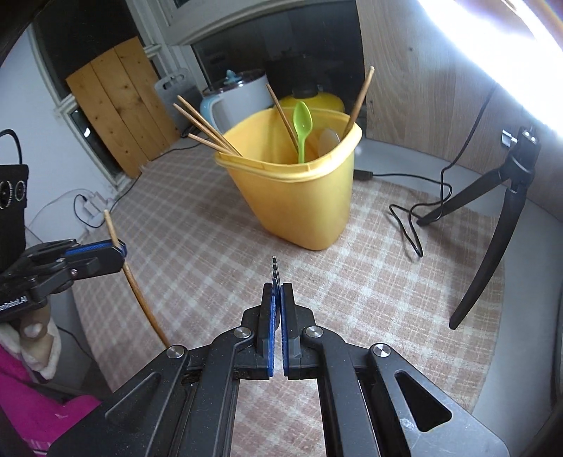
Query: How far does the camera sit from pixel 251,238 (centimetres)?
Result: 31.7cm
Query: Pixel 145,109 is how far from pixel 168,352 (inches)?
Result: 29.9in
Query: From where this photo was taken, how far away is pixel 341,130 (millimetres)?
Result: 211mm
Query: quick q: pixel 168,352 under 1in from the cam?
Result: No
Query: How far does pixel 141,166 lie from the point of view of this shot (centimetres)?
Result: 60.1cm
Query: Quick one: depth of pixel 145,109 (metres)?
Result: 0.527m
